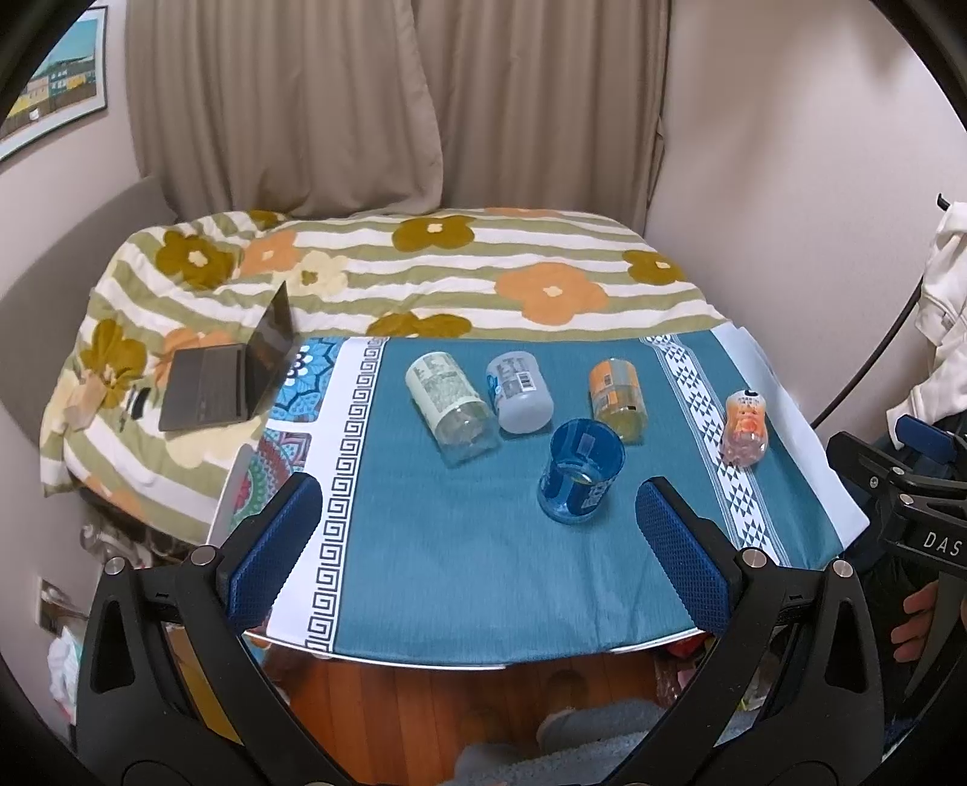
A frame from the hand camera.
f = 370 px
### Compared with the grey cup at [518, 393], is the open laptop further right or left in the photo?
left

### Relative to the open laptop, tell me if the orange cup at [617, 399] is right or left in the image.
right

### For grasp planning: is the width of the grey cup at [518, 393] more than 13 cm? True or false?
False.

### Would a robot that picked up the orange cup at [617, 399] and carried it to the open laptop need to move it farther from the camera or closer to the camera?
farther

